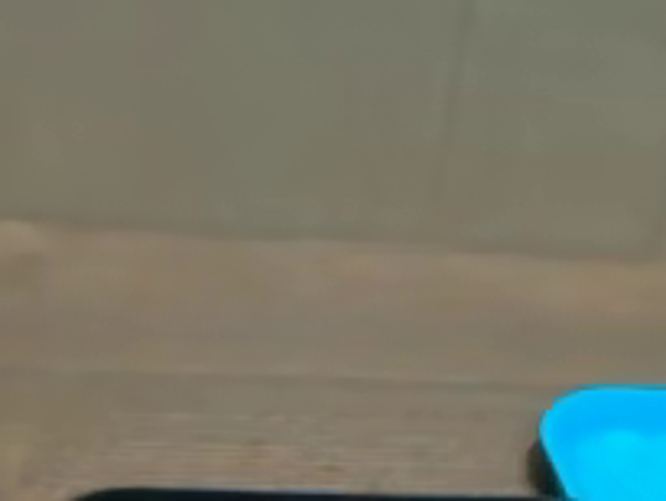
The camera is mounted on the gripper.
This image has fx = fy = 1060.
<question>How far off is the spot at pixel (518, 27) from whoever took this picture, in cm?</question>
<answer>59.6 centimeters</answer>
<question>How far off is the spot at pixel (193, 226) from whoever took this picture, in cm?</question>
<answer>61.5 centimeters</answer>
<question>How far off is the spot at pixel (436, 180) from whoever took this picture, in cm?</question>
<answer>62.3 centimeters</answer>
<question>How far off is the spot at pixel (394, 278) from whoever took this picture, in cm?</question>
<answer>59.1 centimeters</answer>
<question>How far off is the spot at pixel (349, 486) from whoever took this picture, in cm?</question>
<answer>40.7 centimeters</answer>
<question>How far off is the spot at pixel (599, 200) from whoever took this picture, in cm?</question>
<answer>64.0 centimeters</answer>
